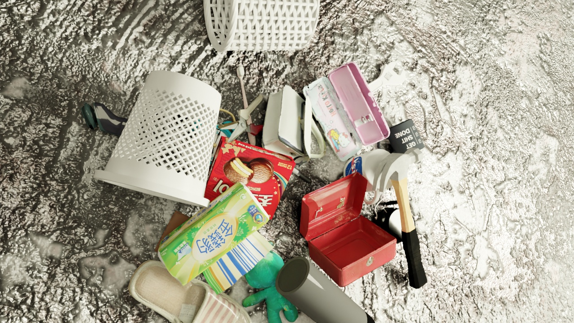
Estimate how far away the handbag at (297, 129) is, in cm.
89.9
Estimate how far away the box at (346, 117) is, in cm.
97.1
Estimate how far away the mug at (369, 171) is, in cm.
95.0
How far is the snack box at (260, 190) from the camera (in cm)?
82.6
